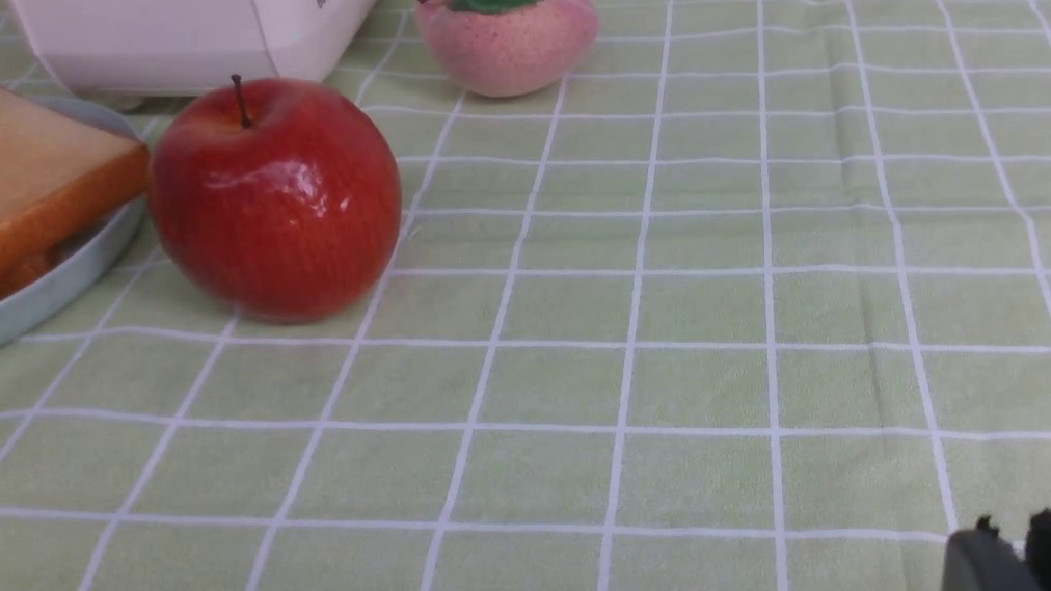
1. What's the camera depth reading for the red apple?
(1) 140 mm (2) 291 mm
2
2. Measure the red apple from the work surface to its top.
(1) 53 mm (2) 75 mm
2
